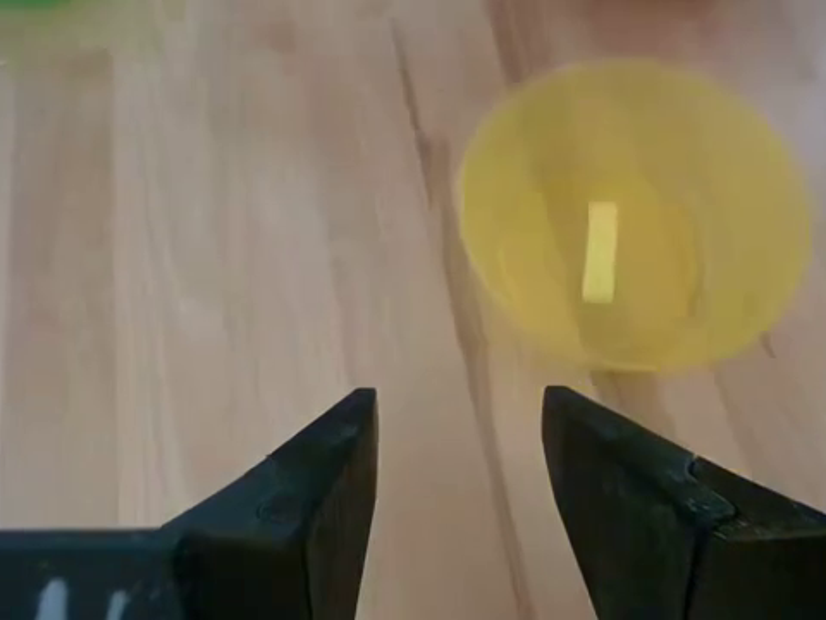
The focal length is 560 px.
**Question:** what move, relative to the hand itself, reaches the yellow bowl at pixel (635, 210)
Roughly is fine.
**Answer:** right 8 centimeters; up 2 centimeters; forward 14 centimeters

